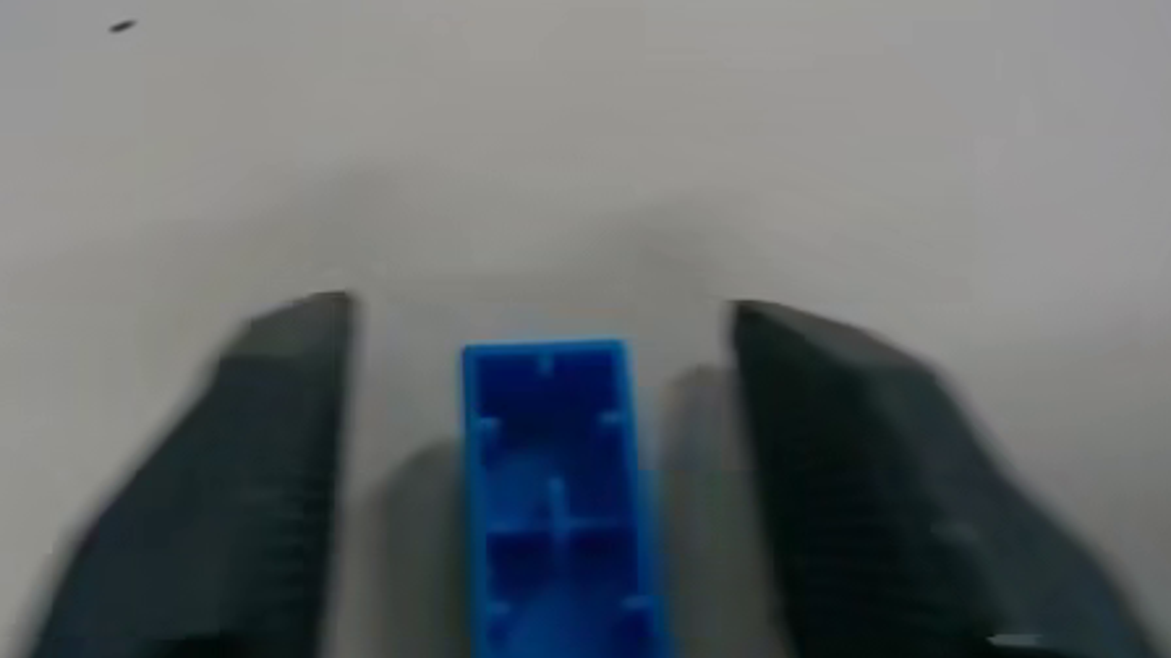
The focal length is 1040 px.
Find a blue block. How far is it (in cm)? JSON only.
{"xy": [552, 520], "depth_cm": 9.5}
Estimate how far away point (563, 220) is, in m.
0.125
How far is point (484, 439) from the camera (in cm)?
9.9
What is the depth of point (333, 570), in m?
0.098
